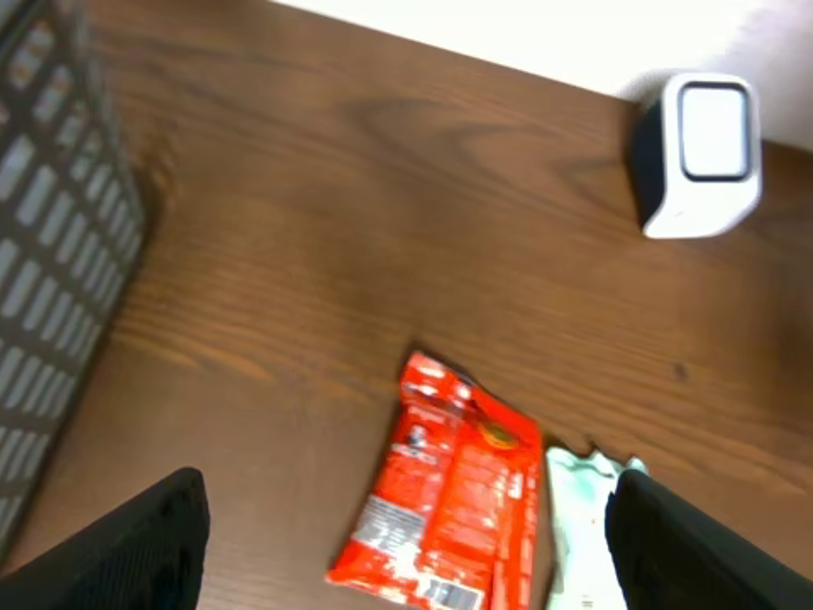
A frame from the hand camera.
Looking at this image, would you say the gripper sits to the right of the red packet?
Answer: nope
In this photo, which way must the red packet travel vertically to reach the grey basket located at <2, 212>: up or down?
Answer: up
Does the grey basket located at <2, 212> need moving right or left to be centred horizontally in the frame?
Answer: right
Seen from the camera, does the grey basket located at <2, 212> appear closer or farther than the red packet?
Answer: closer
